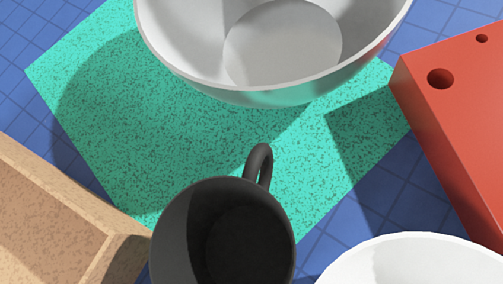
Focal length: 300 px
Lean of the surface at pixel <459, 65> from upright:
90 degrees
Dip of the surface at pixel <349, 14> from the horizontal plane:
54 degrees
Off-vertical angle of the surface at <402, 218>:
90 degrees
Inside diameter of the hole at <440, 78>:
1.7 centimeters
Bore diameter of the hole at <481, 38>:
0.8 centimeters
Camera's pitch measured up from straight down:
23 degrees
